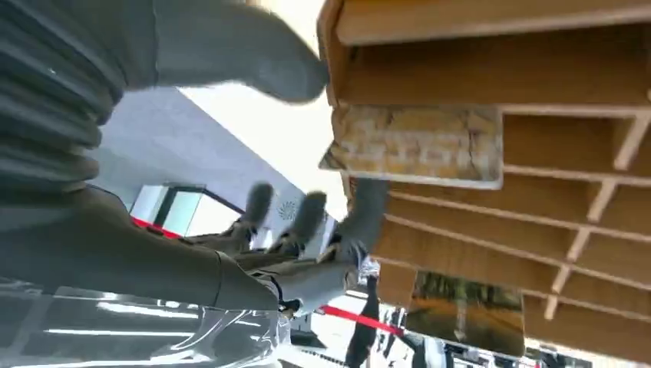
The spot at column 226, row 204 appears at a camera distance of 356.8 cm.
